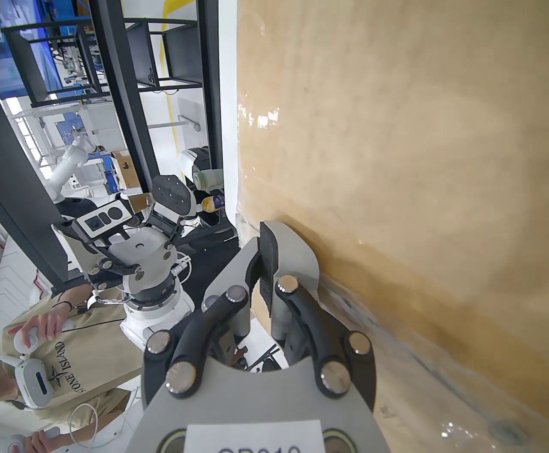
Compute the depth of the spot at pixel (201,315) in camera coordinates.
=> 7.4 centimetres
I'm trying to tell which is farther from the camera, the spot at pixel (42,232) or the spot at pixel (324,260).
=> The spot at pixel (42,232)
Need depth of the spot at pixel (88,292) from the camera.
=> 70.9 centimetres
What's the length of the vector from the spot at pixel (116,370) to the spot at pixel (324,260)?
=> 92.0 centimetres
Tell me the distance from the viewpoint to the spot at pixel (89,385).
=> 64.9 centimetres
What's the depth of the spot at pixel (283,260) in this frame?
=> 9.1 centimetres
